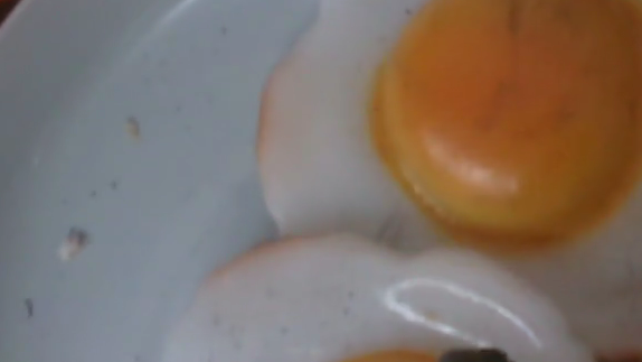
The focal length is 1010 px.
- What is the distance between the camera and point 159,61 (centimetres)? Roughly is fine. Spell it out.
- sixteen centimetres
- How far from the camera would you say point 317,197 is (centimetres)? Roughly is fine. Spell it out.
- fifteen centimetres
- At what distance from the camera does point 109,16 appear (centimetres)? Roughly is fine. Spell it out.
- sixteen centimetres
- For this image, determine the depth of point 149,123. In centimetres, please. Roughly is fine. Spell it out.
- seventeen centimetres
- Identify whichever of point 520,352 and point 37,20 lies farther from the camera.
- point 37,20
